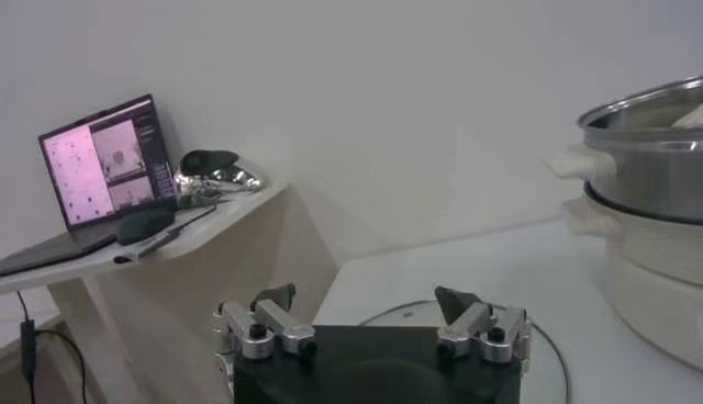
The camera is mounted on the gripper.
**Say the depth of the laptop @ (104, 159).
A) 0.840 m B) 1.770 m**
A

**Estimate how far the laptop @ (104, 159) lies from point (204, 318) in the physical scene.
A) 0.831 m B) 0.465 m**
B

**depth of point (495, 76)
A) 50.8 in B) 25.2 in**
B

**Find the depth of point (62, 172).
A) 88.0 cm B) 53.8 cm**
A

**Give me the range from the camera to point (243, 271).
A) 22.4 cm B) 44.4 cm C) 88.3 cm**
C

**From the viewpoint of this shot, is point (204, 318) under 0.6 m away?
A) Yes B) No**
B

